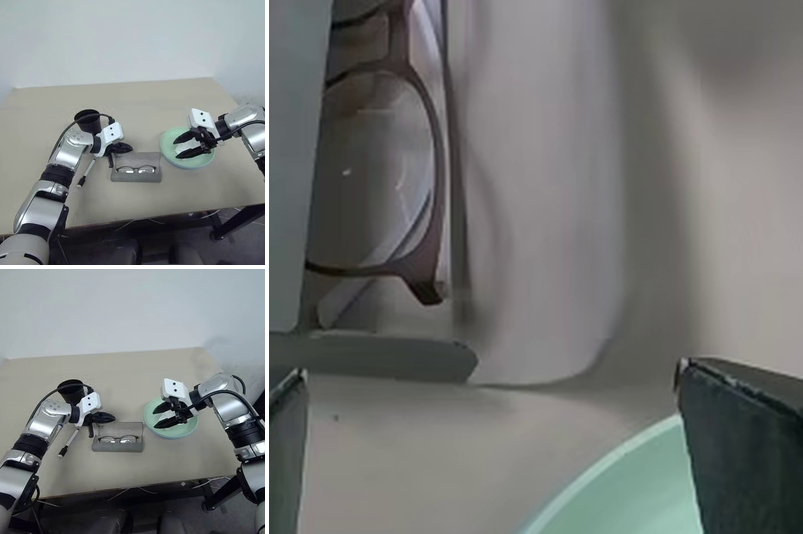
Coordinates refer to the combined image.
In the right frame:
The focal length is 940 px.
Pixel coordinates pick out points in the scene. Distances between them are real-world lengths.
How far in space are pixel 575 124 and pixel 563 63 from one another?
0.02 m

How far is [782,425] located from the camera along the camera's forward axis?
0.08 metres

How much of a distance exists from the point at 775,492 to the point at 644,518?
12.6cm

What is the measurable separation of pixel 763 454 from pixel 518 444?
12.8cm

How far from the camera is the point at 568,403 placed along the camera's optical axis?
0.708ft

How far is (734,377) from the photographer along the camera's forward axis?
9.5cm

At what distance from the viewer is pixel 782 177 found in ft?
0.84

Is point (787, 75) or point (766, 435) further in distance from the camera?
point (787, 75)

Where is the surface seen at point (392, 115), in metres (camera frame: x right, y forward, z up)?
(-0.036, 0.230, 0.037)

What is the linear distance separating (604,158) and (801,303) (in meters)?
0.06

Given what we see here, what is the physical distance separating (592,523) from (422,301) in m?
0.06

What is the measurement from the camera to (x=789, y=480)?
0.08m

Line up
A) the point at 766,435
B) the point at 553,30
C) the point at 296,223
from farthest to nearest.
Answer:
the point at 553,30
the point at 296,223
the point at 766,435

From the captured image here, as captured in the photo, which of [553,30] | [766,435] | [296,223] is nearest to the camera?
[766,435]

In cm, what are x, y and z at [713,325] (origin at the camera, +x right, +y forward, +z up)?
(4.1, 23.2, -1.4)

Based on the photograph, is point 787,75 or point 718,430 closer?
point 718,430

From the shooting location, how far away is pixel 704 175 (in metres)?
0.25

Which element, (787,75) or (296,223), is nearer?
(296,223)

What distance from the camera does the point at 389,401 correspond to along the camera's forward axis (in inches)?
8.20

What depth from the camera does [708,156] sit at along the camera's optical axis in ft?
0.83

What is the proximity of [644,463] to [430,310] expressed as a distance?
57 millimetres

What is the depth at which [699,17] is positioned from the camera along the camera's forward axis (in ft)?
0.88

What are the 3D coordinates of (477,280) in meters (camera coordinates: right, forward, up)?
(-0.014, 0.219, -0.003)
